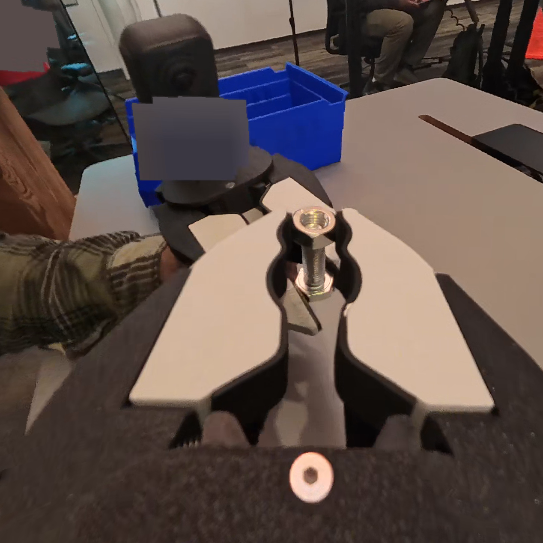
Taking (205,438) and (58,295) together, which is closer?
(205,438)

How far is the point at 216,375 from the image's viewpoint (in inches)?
2.80

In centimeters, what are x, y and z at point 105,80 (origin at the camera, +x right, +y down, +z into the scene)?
(-187.4, -222.1, 405.6)

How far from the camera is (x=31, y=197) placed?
680 mm

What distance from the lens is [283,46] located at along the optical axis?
4349mm

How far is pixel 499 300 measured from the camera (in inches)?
11.46

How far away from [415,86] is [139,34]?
701mm

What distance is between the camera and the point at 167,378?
0.07m

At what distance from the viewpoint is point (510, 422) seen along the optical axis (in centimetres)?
5.8

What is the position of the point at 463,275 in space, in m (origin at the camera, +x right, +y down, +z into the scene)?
(0.189, 0.004, 0.318)

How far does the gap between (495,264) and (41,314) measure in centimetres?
41.9

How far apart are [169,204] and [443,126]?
527mm

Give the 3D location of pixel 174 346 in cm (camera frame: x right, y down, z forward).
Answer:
(-1.9, 1.5, 7.8)

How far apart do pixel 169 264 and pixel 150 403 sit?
0.689 ft

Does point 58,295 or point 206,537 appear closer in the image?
point 206,537

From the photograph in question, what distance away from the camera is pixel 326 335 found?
1.002 ft

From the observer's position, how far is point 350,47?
45.19 inches

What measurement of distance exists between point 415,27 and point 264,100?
2.10 metres

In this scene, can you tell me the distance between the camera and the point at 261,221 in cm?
11.6

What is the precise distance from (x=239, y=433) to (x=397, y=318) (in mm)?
42
